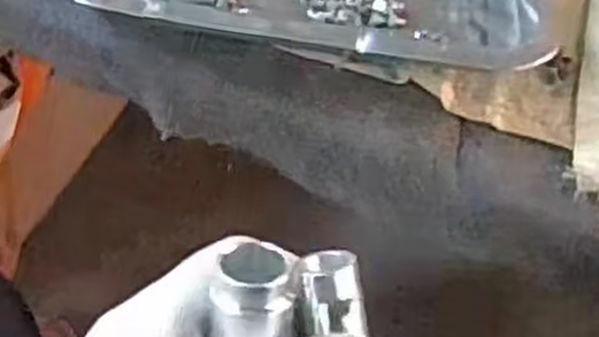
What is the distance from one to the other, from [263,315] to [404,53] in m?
0.208

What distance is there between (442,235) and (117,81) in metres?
0.190

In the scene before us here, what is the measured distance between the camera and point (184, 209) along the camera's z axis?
0.958m

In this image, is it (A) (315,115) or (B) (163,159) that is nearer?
(A) (315,115)

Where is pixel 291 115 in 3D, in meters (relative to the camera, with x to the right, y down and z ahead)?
(-0.004, -0.027, 0.431)

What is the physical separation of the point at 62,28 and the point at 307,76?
13.6cm

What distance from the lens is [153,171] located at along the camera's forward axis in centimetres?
94.6

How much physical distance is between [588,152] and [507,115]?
41 millimetres

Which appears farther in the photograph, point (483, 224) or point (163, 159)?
point (163, 159)

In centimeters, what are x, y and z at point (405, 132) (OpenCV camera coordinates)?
(5.1, -1.8, 42.4)

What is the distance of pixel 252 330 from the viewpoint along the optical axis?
24.2cm

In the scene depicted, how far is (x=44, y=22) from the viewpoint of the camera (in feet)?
1.490

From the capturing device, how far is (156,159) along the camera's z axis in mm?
942

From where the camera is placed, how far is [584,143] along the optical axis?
0.429m

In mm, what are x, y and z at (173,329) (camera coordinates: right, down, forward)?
(-37, 46, 250)

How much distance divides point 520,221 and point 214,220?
1.909 ft

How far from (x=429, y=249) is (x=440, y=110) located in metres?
0.068

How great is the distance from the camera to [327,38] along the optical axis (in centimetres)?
41.3

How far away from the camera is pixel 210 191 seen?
0.957 meters

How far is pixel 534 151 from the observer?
1.390ft
